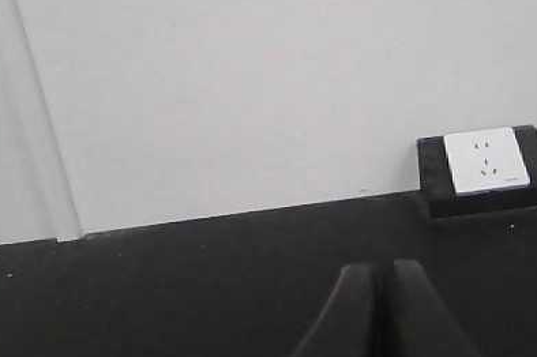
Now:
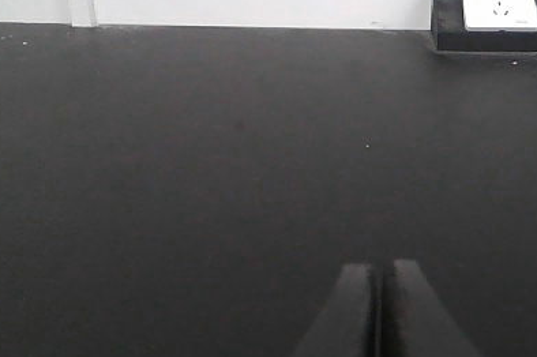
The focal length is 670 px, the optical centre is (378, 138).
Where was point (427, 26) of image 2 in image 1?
[416, 187]
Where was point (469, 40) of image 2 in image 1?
[461, 204]
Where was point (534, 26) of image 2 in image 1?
[525, 182]
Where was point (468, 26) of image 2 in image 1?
[458, 191]
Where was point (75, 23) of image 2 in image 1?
[61, 238]
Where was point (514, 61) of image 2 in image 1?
[511, 224]
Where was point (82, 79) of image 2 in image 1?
[69, 320]
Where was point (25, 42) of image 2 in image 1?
[9, 274]
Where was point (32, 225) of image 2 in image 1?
out of view
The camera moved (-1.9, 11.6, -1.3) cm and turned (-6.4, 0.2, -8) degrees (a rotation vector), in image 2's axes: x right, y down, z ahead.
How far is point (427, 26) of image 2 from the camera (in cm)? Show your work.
Match in image 1: (416, 187)
Lens distortion: small
Corrected for the turn = (416, 187) rotated by (6.4, -0.2, 8) degrees = (412, 117)
Disparity in y = 117 - 26 = 91 px
Pixels from centre = 117 - 138 = -21 px
Depth = (focal length * move down - pixels from centre * move ahead) / disparity = (670 * 11.6 - (-21) * (-1.3)) / 91 = (7772 - 27.3) / 91 = 7744.7 / 91 = 85.1 cm
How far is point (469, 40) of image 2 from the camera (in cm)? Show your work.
Match in image 1: (461, 204)
Lens distortion: small
Corrected for the turn = (461, 204) rotated by (6.4, -0.2, 8) degrees = (453, 140)
Disparity in y = 140 - 40 = 100 px
Pixels from centre = 140 - 138 = 2 px
Depth = (focal length * move down - pixels from centre * move ahead) / disparity = (670 * 11.6 - 2 * (-1.3)) / 100 = (7772 - (-2.6)) / 100 = 7774.6 / 100 = 77.7 cm
